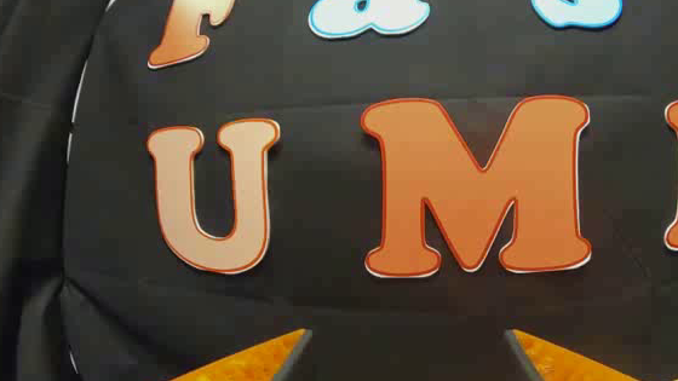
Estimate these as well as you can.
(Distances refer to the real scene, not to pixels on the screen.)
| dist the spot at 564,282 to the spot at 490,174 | 0.243 m |
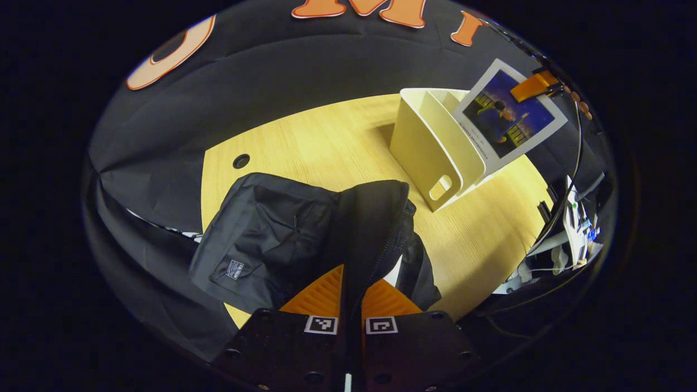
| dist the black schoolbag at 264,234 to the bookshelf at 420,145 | 0.359 m |
